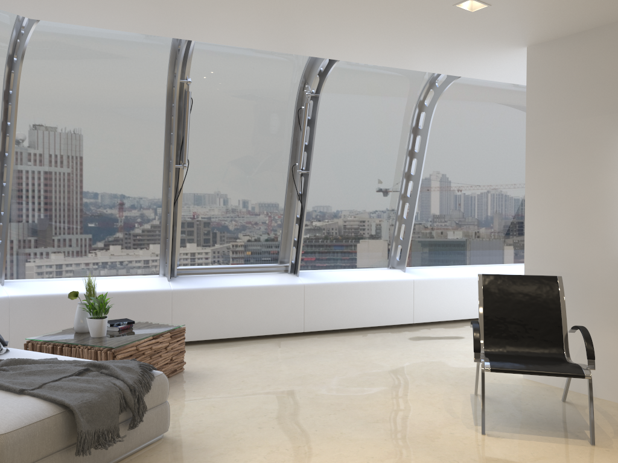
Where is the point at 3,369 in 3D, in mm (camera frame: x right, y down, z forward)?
(-1751, 795, 3073)

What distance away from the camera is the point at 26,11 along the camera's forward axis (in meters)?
3.94

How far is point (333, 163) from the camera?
21.7 feet

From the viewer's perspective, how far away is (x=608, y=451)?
3203 mm

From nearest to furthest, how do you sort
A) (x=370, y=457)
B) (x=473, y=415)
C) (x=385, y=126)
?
(x=370, y=457) → (x=473, y=415) → (x=385, y=126)

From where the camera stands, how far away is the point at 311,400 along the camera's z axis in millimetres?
4098

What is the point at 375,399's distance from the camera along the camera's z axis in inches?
162

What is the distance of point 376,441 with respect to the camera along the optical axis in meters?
3.33

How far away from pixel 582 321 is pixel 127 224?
457cm

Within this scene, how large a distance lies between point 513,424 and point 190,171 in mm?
4112

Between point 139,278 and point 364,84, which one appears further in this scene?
point 364,84

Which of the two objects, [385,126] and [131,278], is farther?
[385,126]

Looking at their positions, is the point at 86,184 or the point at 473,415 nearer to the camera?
the point at 473,415

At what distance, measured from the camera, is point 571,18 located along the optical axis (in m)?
4.02

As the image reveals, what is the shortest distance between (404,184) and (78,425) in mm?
5273

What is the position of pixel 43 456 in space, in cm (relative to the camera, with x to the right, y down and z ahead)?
(-127, 108, 256)

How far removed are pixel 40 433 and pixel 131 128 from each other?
376 centimetres

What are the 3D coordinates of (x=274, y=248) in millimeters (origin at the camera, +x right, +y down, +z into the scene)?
(-425, 214, 6674)

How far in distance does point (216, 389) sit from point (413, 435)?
170 cm

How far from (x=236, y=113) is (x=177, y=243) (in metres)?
1.60

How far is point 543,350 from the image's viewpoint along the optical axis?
12.9ft

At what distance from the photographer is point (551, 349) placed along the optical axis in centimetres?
392

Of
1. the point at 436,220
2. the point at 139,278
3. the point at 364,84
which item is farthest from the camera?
the point at 436,220
